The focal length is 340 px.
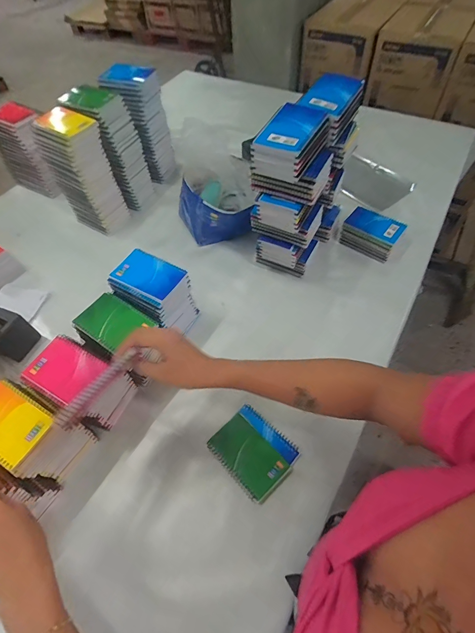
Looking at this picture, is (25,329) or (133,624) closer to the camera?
(133,624)

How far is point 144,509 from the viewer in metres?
0.581

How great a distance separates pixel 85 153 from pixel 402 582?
912 millimetres

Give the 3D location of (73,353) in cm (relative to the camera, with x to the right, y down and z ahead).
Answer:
(-28.1, 6.4, 58.5)

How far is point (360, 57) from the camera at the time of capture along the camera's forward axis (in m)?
1.327

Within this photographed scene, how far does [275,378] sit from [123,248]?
2.056 feet

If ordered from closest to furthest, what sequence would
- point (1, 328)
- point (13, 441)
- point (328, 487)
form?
point (13, 441) → point (328, 487) → point (1, 328)

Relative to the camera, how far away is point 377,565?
0.287m

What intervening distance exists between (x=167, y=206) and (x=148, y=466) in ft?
2.396

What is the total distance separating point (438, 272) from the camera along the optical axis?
6.840ft

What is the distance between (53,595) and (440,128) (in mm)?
1742

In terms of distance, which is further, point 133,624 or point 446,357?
point 446,357

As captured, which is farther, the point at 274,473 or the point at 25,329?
the point at 25,329

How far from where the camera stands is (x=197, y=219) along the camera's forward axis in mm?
871

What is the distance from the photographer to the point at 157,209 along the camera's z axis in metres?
1.026

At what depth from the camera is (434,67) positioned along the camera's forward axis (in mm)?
1382

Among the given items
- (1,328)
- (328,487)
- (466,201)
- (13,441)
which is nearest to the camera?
(13,441)

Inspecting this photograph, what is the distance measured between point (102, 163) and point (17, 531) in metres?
0.777

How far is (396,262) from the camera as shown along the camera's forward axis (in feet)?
3.019

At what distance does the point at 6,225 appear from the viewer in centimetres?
102.5

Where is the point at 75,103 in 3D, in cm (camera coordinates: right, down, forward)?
(-38.0, -50.0, 80.3)

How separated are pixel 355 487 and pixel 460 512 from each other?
1360mm

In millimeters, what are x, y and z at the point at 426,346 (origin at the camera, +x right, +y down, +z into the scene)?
(1047, 167, 1898)
